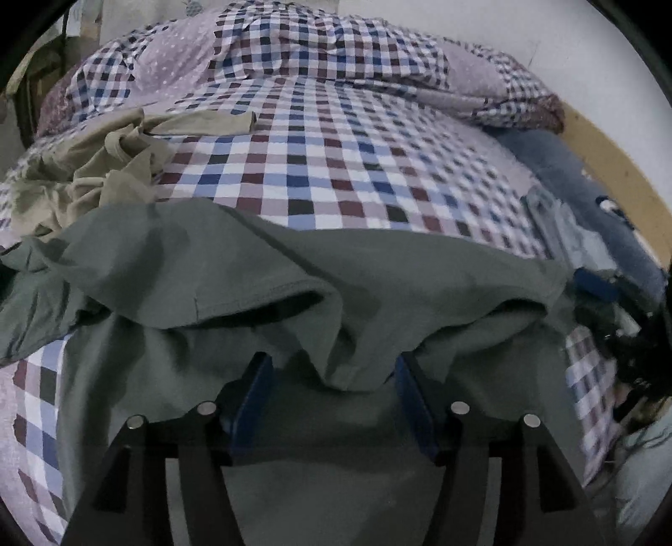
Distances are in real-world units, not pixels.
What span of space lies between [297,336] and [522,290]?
6.96 inches

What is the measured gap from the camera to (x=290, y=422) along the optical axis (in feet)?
0.39

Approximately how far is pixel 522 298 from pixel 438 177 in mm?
243

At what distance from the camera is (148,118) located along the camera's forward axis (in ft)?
0.81

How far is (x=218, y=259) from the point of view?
0.14 metres

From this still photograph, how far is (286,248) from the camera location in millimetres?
162

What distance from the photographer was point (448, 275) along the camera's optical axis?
18.7 centimetres

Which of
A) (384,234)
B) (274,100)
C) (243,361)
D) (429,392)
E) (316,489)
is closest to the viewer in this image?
(429,392)

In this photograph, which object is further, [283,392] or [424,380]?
[283,392]

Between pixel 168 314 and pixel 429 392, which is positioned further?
pixel 168 314

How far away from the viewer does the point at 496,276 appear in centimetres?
19.8

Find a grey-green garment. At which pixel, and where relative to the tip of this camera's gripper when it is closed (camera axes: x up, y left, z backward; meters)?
[378,272], offset (0.047, -0.031, -0.038)

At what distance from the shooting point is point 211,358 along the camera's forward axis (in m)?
0.13

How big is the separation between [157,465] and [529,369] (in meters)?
0.24

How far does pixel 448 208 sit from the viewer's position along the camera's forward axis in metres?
0.29

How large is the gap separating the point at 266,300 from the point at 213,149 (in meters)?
0.27

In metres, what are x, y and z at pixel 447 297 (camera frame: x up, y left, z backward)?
(-0.004, -0.084, -0.173)

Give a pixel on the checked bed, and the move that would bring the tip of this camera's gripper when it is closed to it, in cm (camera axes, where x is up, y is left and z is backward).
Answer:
(336, 168), offset (18.3, -0.6, -15.8)

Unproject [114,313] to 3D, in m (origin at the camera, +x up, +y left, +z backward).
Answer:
(-0.013, 0.131, -0.115)
